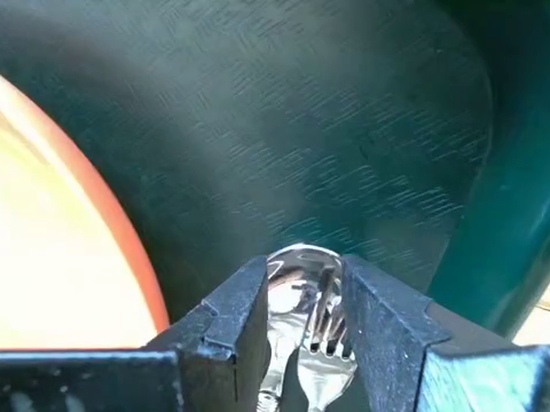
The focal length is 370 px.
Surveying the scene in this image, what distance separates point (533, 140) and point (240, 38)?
0.293 feet

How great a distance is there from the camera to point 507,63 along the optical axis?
9.7 cm

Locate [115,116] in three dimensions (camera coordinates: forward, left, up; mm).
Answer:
(140, 61, 34)

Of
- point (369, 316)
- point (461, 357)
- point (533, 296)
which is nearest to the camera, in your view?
point (461, 357)

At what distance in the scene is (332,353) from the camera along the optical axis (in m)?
0.125

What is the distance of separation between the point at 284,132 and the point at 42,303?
0.531 feet

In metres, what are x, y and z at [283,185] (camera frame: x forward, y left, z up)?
(0.133, -0.003, 0.007)

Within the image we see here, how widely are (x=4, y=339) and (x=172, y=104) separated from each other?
18.5 cm

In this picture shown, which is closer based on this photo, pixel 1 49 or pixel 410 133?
pixel 410 133

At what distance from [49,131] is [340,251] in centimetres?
10.3

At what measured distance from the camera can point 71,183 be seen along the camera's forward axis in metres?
0.108

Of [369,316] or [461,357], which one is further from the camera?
[369,316]

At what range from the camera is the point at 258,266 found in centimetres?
9.6

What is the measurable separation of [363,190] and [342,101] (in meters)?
0.030

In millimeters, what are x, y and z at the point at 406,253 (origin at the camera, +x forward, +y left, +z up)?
(130, -46, -17)

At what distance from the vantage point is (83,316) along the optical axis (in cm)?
18.8

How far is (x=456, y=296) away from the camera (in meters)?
0.121

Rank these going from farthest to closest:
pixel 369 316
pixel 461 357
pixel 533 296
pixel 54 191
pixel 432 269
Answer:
pixel 54 191, pixel 432 269, pixel 533 296, pixel 369 316, pixel 461 357

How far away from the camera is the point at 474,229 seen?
115 millimetres

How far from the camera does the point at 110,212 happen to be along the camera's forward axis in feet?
0.383

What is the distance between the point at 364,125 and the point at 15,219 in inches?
6.47

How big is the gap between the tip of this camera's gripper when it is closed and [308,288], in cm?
1.5

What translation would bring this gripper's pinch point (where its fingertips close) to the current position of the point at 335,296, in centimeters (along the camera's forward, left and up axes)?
(1.0, -0.9, -1.0)

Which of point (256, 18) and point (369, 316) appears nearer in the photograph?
point (369, 316)

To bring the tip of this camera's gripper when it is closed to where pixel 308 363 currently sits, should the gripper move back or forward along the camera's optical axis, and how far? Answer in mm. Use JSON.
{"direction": "forward", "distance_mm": 20}

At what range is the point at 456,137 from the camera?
0.111 m

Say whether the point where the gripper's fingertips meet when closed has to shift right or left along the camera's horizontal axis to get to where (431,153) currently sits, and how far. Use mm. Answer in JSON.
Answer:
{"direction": "right", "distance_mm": 38}
